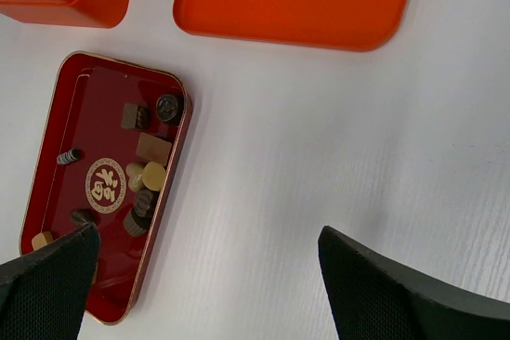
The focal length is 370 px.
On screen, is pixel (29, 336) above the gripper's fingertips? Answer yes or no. No
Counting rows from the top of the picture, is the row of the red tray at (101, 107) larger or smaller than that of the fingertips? Smaller
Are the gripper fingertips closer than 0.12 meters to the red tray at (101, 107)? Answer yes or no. No
